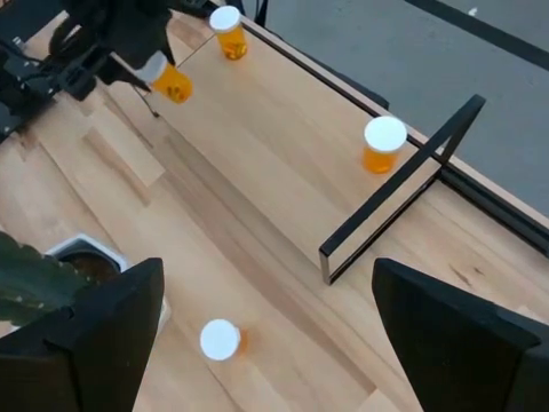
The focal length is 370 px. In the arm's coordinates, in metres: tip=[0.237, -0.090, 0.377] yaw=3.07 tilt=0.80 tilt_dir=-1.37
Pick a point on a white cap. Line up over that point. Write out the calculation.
White cap: pixel (386, 132)
Spot straight below the gripper: (328, 344)
Error right in the picture ≈ 0.087 m
Error up in the picture ≈ 0.214 m
Picture right, in the arm's axes = (cos(yaw), sin(yaw)) = (cos(3.07), sin(3.07)) = (-0.997, 0.072)
Picture up, in the arm's axes = (-sin(yaw), cos(yaw)) = (-0.072, -0.997)
Move = error right × picture right + error up × picture up = 0.087 × (-0.997, 0.072) + 0.214 × (-0.072, -0.997) = (-0.102, -0.207) m
Target = tip + move = (0.237, -0.090) + (-0.102, -0.207) = (0.135, -0.297) m
Length of the move = √((-0.102)² + (-0.207)²) = 0.231 m
Lined up before moving (within 0.02 m)? 0.231 ≥ 0.02, so no
